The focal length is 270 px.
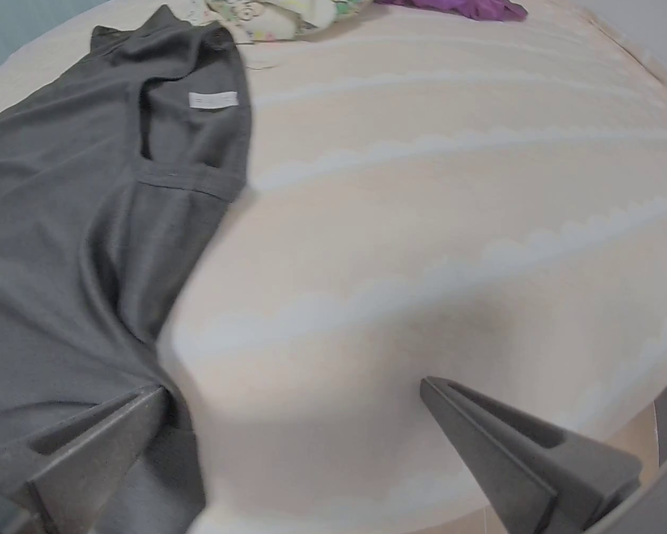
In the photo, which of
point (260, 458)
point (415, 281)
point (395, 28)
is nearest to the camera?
point (260, 458)

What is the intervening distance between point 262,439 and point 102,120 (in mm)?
245

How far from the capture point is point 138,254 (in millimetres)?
105

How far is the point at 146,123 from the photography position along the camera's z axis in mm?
151

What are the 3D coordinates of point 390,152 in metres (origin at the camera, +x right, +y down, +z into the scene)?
(0.032, -0.061, 0.143)

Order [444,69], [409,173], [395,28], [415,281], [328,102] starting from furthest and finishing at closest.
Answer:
1. [395,28]
2. [444,69]
3. [328,102]
4. [409,173]
5. [415,281]

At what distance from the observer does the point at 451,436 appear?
0.250 feet

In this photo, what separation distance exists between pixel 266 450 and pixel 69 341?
0.096 m

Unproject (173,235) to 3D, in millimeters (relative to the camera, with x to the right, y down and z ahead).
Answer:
(-72, -14, 111)

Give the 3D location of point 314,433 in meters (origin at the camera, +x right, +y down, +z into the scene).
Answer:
(-0.005, 0.058, 0.087)

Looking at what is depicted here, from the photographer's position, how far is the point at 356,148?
14.4cm

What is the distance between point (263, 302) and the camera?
0.105 meters

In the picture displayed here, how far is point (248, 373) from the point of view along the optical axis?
9.3 cm

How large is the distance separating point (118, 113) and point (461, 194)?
246mm

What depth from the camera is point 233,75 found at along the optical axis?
175 millimetres

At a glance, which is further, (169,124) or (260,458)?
(169,124)

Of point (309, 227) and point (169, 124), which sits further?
point (169, 124)

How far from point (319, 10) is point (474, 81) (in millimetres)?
143

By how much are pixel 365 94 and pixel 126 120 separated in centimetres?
17.6

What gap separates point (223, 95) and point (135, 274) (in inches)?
5.63

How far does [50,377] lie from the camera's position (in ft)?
0.255

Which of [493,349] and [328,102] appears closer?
[493,349]

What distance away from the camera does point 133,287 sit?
9.7cm
